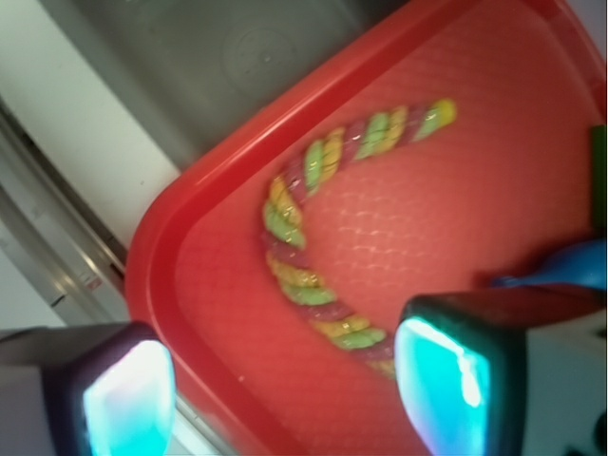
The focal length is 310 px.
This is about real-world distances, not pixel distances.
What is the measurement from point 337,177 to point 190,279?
82 millimetres

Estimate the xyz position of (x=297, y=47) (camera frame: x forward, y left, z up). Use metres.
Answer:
(0.149, -0.004, 0.090)

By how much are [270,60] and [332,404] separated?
0.17 meters

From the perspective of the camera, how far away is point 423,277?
0.15m

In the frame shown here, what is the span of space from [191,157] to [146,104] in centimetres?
3.3

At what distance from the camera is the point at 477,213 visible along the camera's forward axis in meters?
0.15

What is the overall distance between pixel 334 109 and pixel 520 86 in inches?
4.14

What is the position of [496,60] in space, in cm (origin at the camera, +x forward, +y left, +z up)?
(15.3, -10.8, 9.0)

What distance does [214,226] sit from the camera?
0.459 feet

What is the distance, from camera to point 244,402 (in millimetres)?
142

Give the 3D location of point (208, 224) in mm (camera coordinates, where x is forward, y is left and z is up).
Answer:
(139, 36, 4)

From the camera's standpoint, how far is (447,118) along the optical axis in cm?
14.1

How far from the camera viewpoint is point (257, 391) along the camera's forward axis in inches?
5.81

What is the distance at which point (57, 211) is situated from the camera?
0.13m

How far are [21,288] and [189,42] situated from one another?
13.7cm

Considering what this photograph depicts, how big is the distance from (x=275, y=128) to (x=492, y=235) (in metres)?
0.12

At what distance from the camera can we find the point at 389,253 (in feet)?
0.49

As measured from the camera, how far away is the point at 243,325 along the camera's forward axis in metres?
0.14
